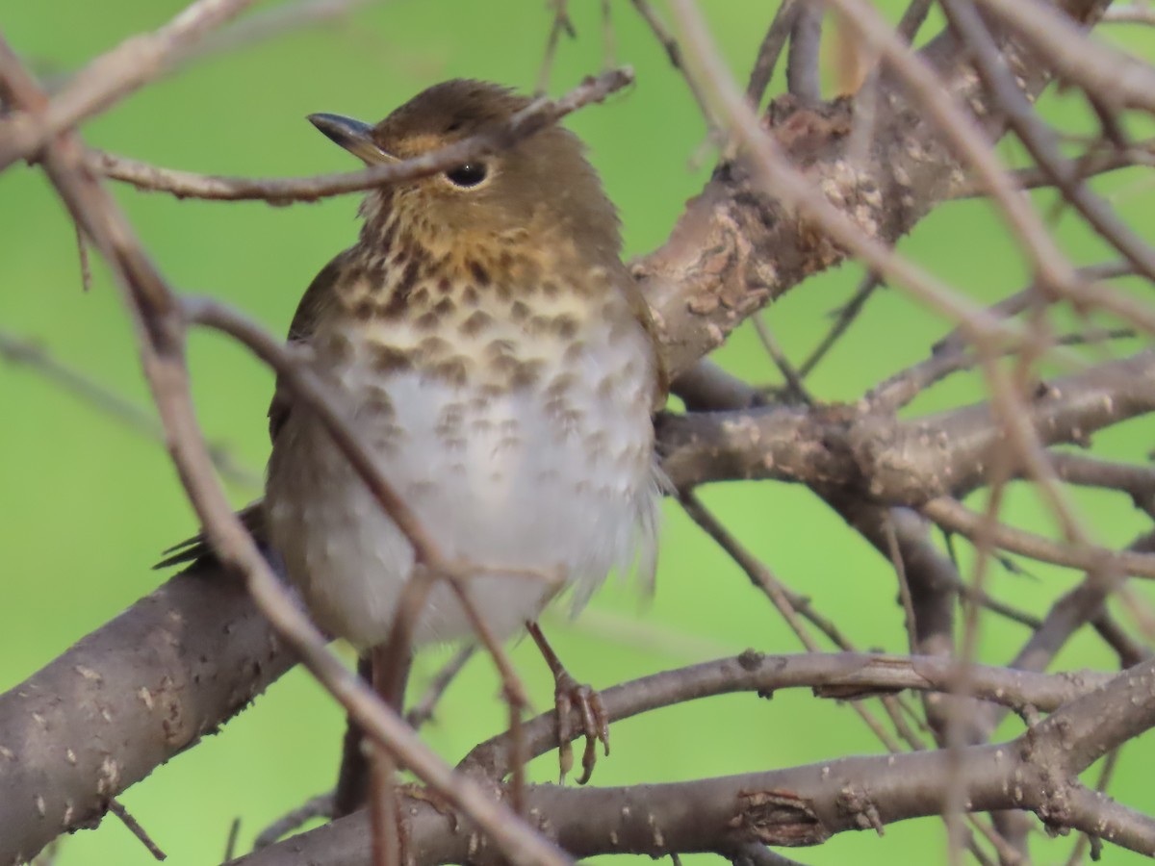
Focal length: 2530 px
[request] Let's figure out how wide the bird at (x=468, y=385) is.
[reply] approx. 6.9 cm
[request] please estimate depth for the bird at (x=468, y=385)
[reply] approx. 44.5 cm
